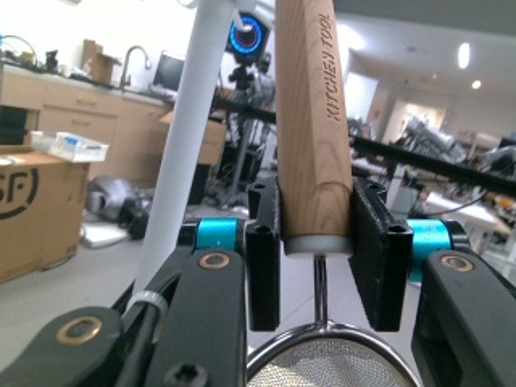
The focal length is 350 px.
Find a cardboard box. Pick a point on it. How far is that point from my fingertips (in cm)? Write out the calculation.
Where the fingertips would meet: at (310, 216), depth ≈ 11.4 cm
Cardboard box: at (10, 207), depth ≈ 140.6 cm
Ahead = object depth - fingertip depth = 140.6 - 11.4 = 129.2 cm
Right of the fingertips ≈ -110.5 cm
Down from the fingertips ≈ 4.8 cm
Straight-line distance = √(ahead² + right² + down²) = √(129.2² + (-110.5)² + 4.8²) = 170.1 cm
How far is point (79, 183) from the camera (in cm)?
171.7
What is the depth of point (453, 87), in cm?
504.1
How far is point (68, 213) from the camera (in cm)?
169.6
